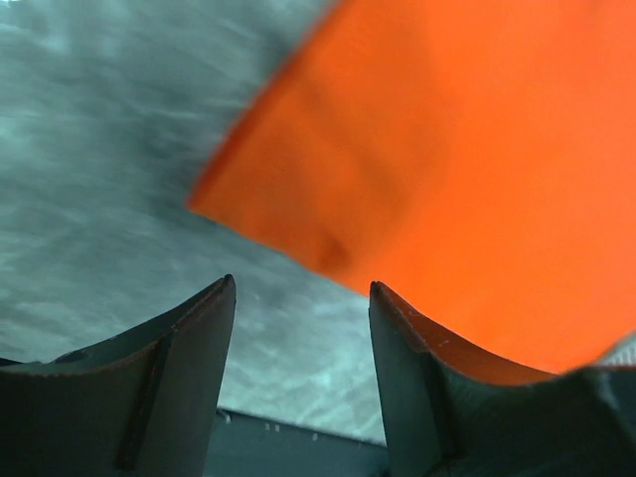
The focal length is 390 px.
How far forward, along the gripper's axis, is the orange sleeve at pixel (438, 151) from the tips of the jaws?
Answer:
5.8 cm.
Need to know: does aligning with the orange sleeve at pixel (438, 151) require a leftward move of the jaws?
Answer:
No.
